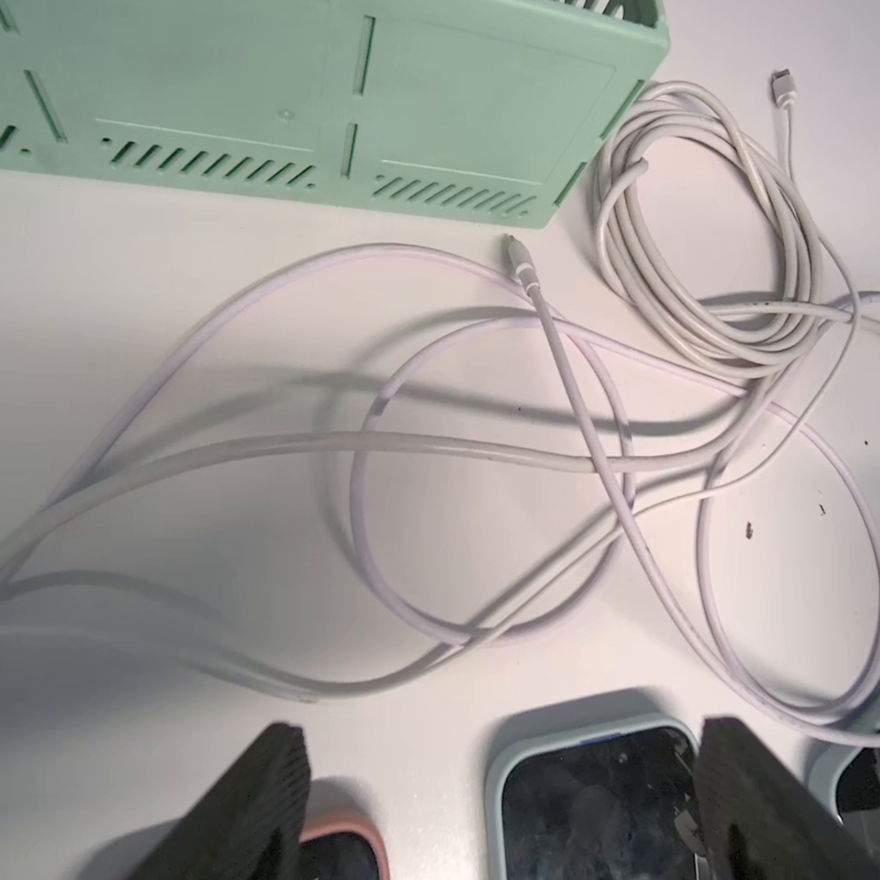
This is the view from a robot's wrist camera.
Operator: How far is the phone seen at [592, 810] from the end of the gripper fingers? Round it.
Robot: approx. 11 cm
